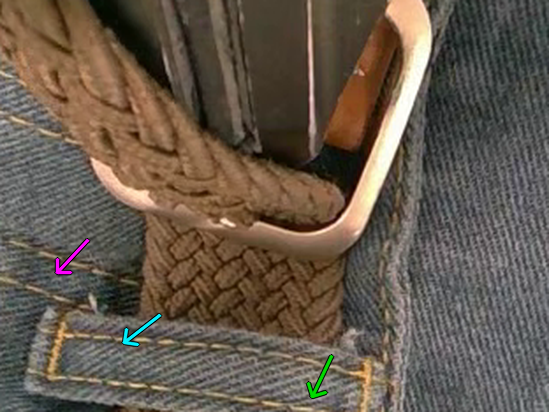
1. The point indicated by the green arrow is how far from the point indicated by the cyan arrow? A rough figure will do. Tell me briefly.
Somewhere around 27 mm.
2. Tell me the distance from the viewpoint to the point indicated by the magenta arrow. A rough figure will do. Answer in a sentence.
The camera is 107 mm from the point indicated by the magenta arrow.
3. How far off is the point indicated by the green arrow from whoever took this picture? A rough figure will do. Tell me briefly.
About 95 mm.
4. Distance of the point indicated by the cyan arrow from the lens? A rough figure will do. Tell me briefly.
Roughly 98 mm.
